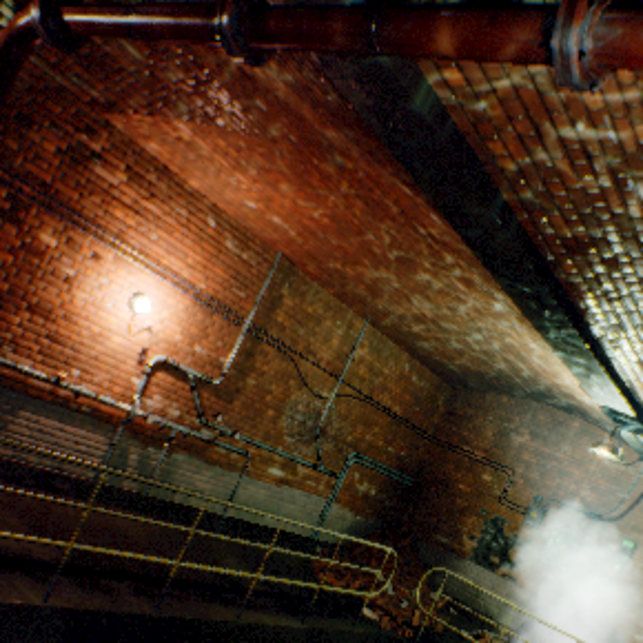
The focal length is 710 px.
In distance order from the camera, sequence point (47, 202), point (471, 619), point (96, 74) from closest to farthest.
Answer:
1. point (96, 74)
2. point (47, 202)
3. point (471, 619)

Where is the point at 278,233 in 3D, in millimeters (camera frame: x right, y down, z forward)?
(-499, -1037, 9851)

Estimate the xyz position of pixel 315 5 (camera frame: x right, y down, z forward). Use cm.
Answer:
(1, -151, 398)

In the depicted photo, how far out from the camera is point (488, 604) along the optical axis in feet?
39.6

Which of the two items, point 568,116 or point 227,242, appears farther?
point 227,242

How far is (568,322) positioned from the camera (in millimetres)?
6450

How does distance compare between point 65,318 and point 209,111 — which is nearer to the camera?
point 209,111

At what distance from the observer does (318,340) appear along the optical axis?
37.3ft

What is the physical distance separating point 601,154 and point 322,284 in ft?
22.7

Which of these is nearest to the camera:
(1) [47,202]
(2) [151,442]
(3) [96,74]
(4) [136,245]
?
(3) [96,74]

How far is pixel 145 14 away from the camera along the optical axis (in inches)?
194

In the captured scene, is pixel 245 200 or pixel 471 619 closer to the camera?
pixel 245 200

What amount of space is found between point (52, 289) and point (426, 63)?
216 inches

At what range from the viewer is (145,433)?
31.1ft

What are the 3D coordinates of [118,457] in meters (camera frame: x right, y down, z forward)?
(-2.53, 1.79, 9.27)

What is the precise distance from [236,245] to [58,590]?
4.91 m

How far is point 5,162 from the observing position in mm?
7837

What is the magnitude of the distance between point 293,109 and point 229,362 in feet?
14.4

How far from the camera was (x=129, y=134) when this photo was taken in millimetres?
8596

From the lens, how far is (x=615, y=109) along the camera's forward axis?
402cm

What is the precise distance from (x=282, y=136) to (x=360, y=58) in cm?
312

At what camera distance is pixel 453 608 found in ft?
40.4

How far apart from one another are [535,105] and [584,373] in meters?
4.35
